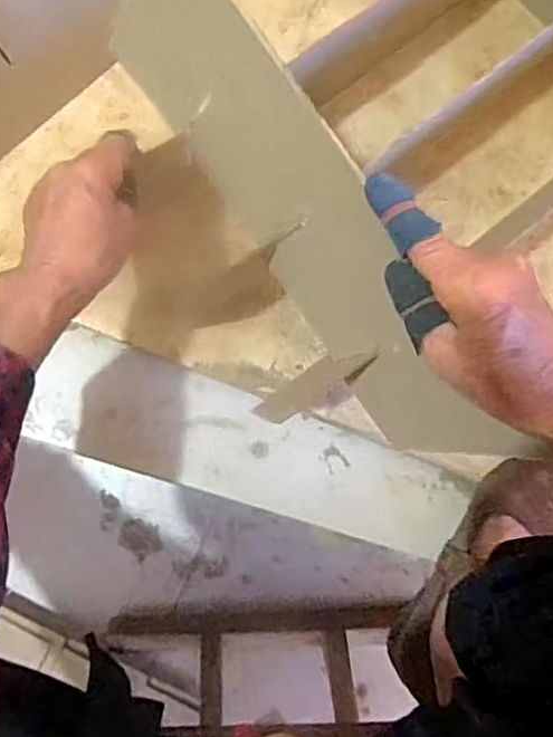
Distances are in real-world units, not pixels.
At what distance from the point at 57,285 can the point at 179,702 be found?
1.906ft

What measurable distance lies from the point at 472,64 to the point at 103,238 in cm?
44.0

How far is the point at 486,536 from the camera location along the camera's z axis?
0.528 m

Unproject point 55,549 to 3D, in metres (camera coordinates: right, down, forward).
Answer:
(-0.275, 0.218, 0.810)

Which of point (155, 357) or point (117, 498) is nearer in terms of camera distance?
point (155, 357)

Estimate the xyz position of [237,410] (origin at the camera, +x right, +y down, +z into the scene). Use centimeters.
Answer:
(-3.5, 3.4, 56.6)

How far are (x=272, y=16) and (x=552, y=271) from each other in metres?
0.374

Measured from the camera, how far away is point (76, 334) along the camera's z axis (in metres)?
0.567

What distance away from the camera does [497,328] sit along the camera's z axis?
0.955 feet

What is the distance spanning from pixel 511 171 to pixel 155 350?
37.4cm

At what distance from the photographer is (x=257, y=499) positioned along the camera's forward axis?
57.4 cm

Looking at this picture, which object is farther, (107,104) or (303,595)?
(303,595)

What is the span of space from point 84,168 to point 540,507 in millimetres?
433

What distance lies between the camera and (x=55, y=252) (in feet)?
1.209

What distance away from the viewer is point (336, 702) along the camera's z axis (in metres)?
0.713

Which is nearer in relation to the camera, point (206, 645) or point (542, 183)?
point (542, 183)

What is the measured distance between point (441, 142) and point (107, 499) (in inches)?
22.08

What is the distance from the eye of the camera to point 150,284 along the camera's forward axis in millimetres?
555

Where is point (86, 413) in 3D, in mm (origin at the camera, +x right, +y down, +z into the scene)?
(-170, 38, 568)

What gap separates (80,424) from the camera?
1.865 ft

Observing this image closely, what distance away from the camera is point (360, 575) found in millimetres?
802
